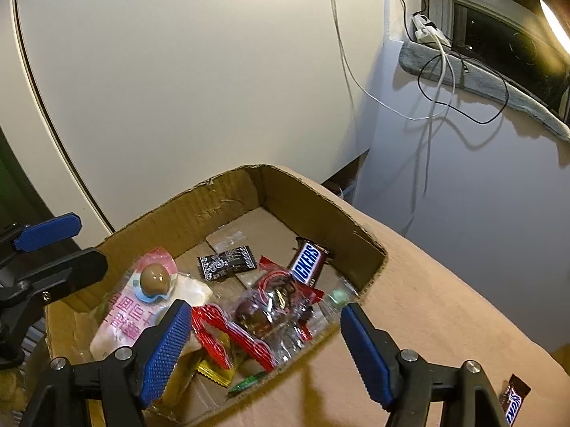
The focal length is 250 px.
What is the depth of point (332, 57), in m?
0.31
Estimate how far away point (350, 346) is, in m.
0.10
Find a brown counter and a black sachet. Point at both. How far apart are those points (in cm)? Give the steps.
Brown counter: pixel (442, 308), depth ≈ 18.0 cm
Black sachet: pixel (227, 263), depth ≈ 22.0 cm
Difference in the image plane ≈ 20.7 cm
Depth difference = 22.0 − 18.0 = 4.0 cm
Straight-line distance = √(difference in the image plane² + depth difference²) = √(20.7² + 4.0²) = 21.1 cm
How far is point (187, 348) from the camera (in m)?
0.15
